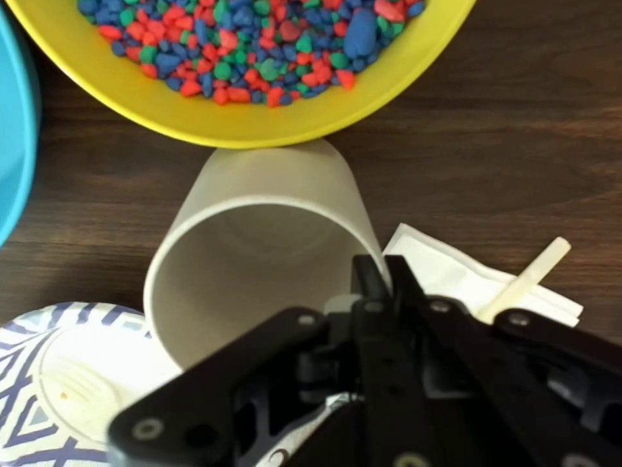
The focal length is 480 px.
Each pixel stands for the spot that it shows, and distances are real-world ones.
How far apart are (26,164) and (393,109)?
16.9cm

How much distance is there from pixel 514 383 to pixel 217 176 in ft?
0.379

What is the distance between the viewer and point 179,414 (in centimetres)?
8.7

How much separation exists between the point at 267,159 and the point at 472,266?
5.98 inches

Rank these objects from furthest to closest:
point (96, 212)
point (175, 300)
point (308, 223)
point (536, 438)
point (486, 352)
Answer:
point (96, 212) → point (308, 223) → point (175, 300) → point (486, 352) → point (536, 438)

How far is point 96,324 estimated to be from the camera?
24.1cm

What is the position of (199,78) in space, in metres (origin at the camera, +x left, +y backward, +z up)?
(0.046, -0.196, 0.064)

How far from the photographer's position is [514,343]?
0.116 meters

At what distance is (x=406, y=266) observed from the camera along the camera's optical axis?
0.158m

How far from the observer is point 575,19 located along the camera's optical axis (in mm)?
228

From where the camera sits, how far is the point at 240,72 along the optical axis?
194mm

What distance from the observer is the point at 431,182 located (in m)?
0.256

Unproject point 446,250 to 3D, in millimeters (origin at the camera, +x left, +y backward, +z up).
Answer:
(-75, -268, -9)

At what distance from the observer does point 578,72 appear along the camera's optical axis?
237 mm

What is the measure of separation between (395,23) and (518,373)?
0.139 m

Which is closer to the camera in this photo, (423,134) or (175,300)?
(175,300)

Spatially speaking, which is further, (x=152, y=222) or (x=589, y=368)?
(x=152, y=222)

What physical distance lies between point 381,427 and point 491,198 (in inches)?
8.19

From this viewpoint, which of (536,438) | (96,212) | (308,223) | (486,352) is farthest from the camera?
(96,212)

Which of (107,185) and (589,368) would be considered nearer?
(589,368)

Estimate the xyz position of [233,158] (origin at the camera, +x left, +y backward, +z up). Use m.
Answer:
(0.030, -0.180, 0.029)

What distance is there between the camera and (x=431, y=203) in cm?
26.1

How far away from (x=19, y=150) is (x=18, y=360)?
12.0 cm
